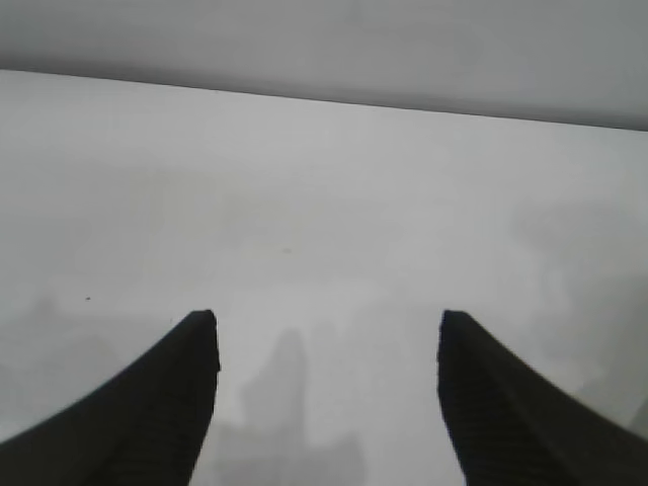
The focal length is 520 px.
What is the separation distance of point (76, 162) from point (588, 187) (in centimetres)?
29.9

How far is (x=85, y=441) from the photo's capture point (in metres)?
0.07

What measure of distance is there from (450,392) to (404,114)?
0.753ft

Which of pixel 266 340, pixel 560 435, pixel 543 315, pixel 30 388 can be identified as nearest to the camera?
pixel 560 435

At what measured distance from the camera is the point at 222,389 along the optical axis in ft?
0.76

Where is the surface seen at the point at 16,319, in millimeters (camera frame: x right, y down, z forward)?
(-130, 37, 218)

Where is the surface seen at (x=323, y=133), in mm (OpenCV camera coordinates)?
(-4, -55, 296)

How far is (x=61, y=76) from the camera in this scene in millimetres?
261

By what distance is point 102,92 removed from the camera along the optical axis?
0.27 meters

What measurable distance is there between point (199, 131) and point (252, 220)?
56 millimetres

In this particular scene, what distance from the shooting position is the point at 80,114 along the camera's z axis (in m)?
0.26

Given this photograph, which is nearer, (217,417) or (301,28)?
(217,417)

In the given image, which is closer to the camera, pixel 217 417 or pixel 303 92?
pixel 217 417

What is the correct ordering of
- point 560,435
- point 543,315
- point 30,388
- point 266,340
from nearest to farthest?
point 560,435 < point 30,388 < point 266,340 < point 543,315

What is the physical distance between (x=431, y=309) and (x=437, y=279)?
1.7 cm

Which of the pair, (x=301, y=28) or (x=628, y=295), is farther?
(x=628, y=295)

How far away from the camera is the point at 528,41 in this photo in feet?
0.98

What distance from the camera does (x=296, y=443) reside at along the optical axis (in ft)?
0.76

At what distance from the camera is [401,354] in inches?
10.24

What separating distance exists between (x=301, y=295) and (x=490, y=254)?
0.11m

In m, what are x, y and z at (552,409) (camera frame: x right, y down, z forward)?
(0.034, 0.028, 0.081)

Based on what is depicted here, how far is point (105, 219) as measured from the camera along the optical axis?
0.24 meters

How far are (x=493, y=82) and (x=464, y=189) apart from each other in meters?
0.07
